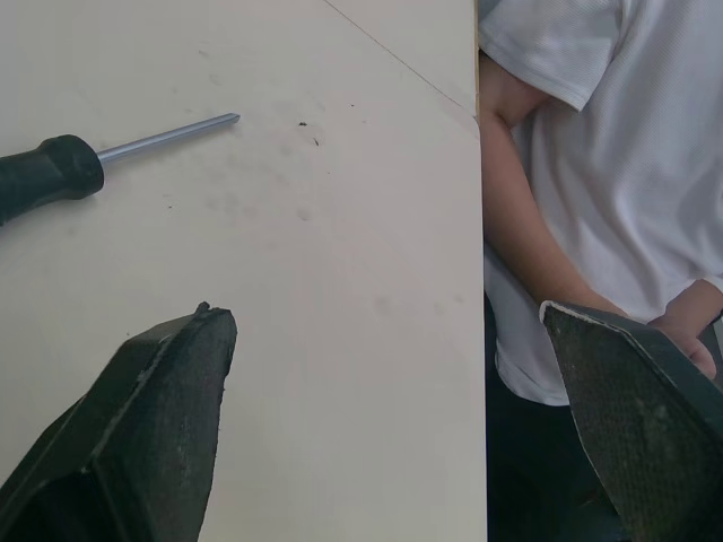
Q1. What depth would a depth sensor at the camera report for the white shirt located at <610, 148>? No need to be exact.
A1. 47 cm.

Q2. How far does the surface at <182, 163> lie from the point of view of this shot? No need to be exact.
A2. The depth is 18 cm.

Q3. How far is the surface at <167, 186> from me, looking through this camera? No need to be exact.
A3. About 17 cm.

Q4. Find the distance between the surface at <555, 268> and the camera. No need to be exact.
A4. Estimated at 51 cm.

